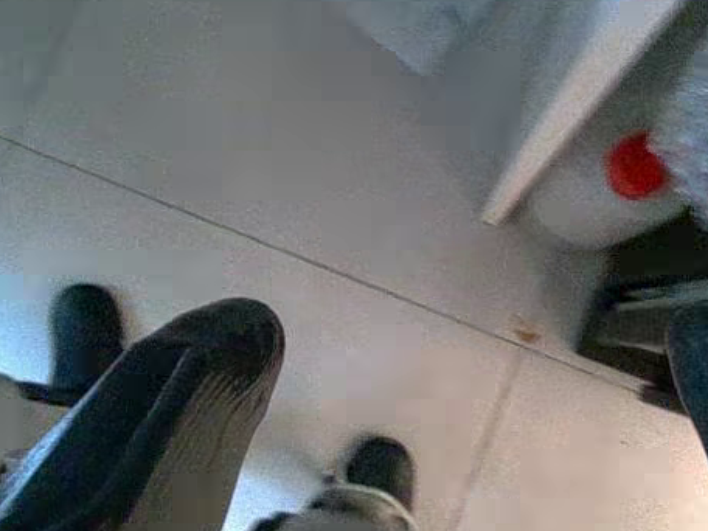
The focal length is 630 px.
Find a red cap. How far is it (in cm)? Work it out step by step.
Pixel: (635, 173)
Edges: (619, 141), (647, 196)
Span in the image = √((647 − 619)² + (196 − 141)²) = 62 px
Physical span ≈ 4.3 cm
Distance from the camera = focal length × physical span / span in the image = 630 × 4.3 / 62 = 43.7 cm
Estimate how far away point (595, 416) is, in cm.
66.4
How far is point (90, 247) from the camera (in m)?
0.652
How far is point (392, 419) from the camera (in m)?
0.658
